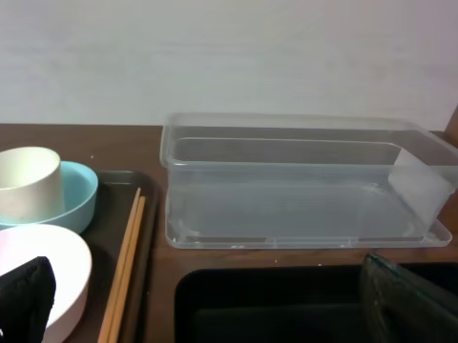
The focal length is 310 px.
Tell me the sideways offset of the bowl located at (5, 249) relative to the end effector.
left by 6.6 inches
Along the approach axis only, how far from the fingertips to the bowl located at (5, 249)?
approx. 5.4 inches
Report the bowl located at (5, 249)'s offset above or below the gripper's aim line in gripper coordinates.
down by 3.9 inches
